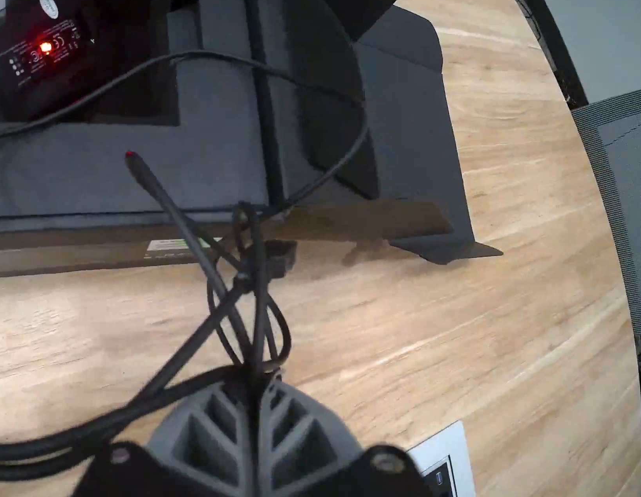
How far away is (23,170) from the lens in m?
0.137

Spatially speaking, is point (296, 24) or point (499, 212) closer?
point (296, 24)

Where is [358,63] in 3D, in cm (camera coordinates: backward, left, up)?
(-40.3, -4.2, 19.3)

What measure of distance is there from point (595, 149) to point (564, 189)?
0.230 m

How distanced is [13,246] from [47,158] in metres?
0.043

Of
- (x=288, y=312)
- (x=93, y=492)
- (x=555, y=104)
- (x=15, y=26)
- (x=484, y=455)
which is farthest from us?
(x=555, y=104)

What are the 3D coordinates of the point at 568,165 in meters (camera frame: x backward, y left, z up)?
(-0.625, -0.403, 0.135)

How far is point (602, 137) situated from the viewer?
725mm

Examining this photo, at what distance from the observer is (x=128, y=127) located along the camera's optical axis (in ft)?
0.531

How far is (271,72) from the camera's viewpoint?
19.6cm

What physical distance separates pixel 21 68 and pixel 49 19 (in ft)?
0.120

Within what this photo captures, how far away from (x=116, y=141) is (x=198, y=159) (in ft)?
0.126

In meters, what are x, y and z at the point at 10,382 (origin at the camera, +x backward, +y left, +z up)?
(-0.224, 0.222, -0.096)

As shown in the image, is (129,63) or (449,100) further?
(449,100)

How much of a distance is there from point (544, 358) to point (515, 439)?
0.383 feet

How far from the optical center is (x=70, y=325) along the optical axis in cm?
25.2

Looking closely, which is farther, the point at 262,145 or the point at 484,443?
the point at 484,443

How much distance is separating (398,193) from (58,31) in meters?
0.324

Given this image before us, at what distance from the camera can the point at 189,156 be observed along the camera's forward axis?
0.174 metres

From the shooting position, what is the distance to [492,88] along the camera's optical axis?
0.553 meters

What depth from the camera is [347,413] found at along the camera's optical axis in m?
0.355

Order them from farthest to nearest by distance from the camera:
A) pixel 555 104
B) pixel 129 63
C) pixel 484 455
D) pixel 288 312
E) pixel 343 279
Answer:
pixel 555 104, pixel 484 455, pixel 343 279, pixel 288 312, pixel 129 63

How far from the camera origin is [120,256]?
0.219m
